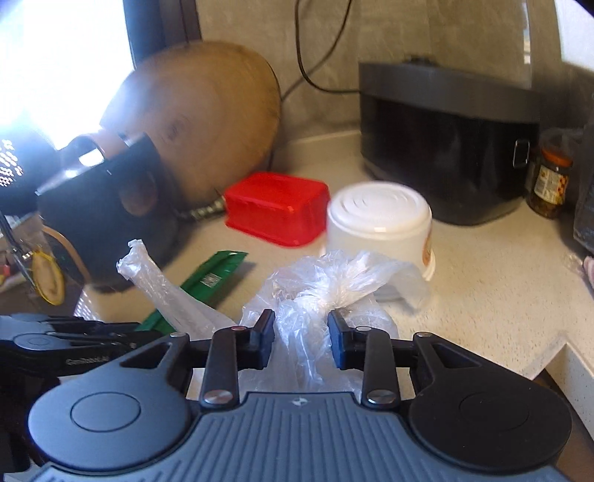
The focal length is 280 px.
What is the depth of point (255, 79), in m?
0.40
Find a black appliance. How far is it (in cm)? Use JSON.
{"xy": [446, 141], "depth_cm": 30.4}
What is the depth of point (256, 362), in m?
0.10
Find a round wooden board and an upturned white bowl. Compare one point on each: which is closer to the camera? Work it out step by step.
Round wooden board: pixel (208, 122), depth ≈ 41.5 cm
Upturned white bowl: pixel (382, 223), depth ≈ 25.4 cm
Depths: 25.4 < 41.5
Answer: upturned white bowl
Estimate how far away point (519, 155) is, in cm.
27.8
